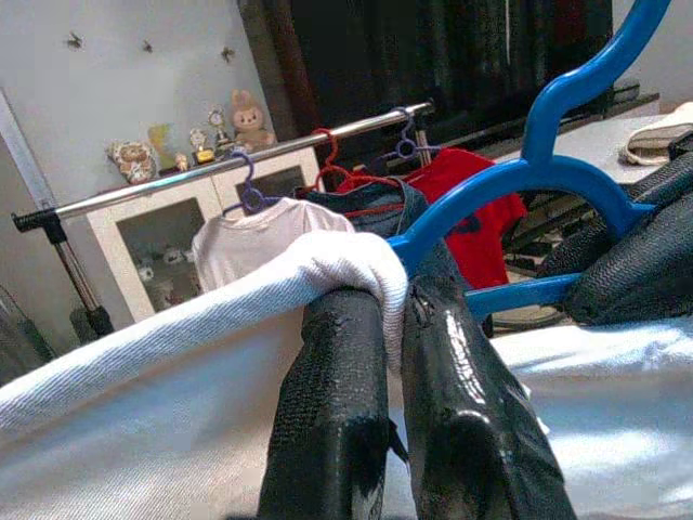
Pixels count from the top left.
The distance from the camera to the point at <433, 495> is 0.062 m.
Relative to the point at <666, 313>, the point at <308, 221> is further back by 0.653 m.
Judging by eye, the point at <232, 454> is 0.100 m from the camera.
How much farther the point at <99, 319> is than the point at <625, 287> from the camera: 0.610 m.
The depth of the point at <174, 504> is 0.099 m.
From the point at <666, 313> to the point at <99, 319> it is 0.800 m.
